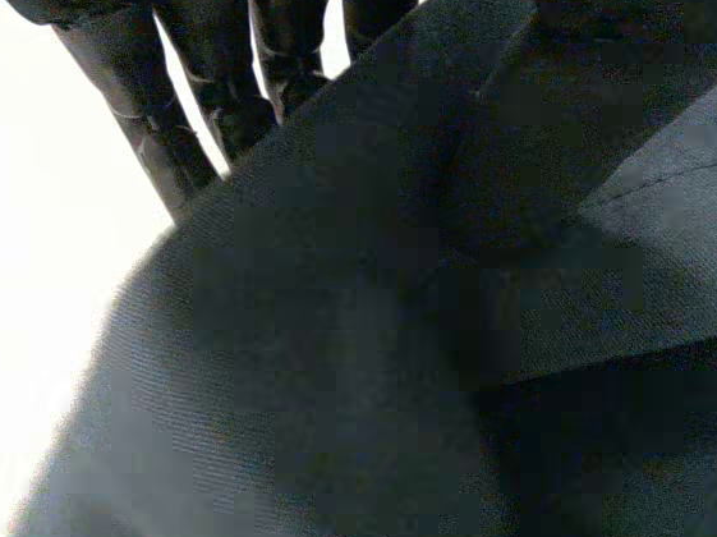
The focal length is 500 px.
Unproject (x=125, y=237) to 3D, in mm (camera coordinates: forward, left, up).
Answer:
(565, 263, 35)

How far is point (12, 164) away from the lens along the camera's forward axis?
51.3cm

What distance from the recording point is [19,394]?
1.669 feet

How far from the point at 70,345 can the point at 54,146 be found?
214mm

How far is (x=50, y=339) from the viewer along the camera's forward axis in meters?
0.525

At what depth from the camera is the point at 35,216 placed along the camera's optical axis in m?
0.521

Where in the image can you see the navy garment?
(370, 347)

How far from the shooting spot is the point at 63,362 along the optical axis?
52.9 cm

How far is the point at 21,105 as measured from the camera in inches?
20.40

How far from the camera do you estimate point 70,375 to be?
1.748 ft

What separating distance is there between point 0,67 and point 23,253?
192mm

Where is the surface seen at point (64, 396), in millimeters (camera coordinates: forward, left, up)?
(529, 313, -137)

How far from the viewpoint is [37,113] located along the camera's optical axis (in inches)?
20.70
